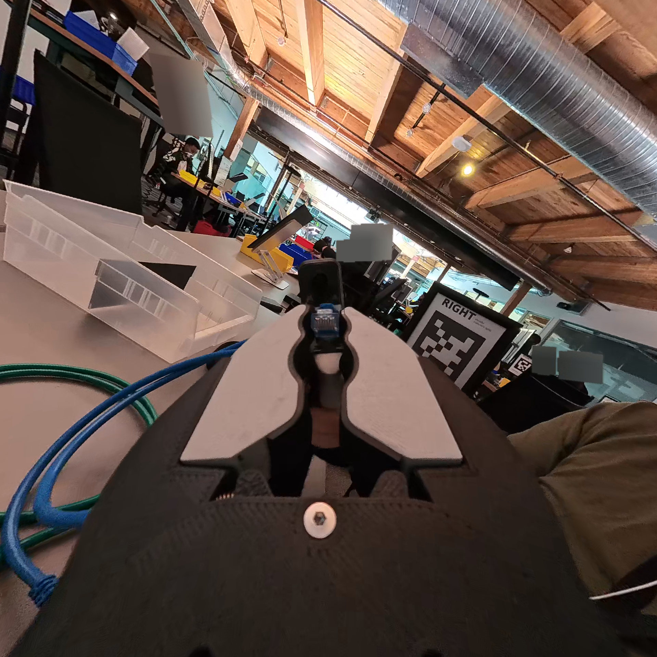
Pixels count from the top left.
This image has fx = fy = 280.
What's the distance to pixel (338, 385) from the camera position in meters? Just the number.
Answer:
0.20
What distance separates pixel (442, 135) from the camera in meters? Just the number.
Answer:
4.57
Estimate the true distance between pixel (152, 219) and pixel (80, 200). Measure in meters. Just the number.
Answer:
4.43
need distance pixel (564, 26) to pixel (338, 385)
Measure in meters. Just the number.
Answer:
3.80
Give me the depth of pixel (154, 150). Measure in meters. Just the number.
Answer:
4.03
